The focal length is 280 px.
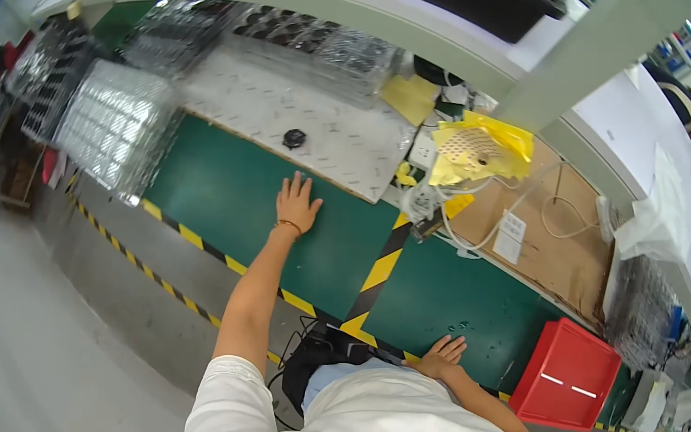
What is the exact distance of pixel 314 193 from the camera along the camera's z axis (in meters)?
0.645

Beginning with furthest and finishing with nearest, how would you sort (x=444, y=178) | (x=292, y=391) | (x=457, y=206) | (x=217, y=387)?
(x=457, y=206) → (x=292, y=391) → (x=444, y=178) → (x=217, y=387)

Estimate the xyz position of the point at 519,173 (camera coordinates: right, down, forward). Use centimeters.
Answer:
(19.8, -5.4, 28.0)

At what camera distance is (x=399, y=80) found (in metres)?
0.700

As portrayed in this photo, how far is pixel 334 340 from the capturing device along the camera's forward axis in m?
0.574

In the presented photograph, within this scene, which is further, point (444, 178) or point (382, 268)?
point (382, 268)

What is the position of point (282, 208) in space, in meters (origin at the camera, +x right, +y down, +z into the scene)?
(-0.129, -0.017, 0.571)

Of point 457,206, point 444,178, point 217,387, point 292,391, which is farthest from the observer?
point 457,206

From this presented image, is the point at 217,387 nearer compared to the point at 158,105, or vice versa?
the point at 217,387

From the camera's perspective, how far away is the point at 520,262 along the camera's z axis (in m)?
0.615

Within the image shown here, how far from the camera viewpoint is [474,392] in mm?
370

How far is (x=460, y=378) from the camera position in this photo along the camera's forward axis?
419mm

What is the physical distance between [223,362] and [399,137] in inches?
23.47

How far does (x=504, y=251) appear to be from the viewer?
62.0 cm

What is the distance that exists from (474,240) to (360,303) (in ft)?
1.001

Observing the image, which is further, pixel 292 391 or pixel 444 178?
pixel 292 391

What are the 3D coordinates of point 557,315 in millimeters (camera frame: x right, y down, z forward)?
(604, 267, 604)

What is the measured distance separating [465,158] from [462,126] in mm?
58

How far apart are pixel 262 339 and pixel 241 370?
9.0 centimetres

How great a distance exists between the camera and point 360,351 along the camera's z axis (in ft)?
1.857

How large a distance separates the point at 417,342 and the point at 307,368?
0.258m

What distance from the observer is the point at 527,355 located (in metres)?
0.580

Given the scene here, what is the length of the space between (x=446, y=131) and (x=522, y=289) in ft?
1.765
